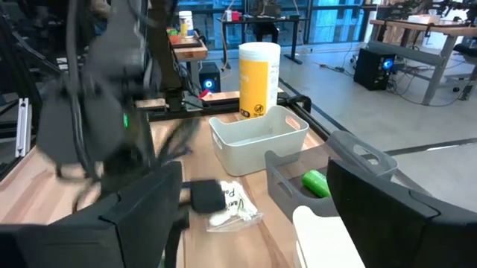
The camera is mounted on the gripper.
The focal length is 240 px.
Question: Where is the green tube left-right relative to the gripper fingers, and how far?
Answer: right: 12.9 centimeters

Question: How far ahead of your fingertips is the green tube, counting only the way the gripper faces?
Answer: approximately 28.9 centimeters

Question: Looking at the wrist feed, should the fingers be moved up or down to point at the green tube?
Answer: down

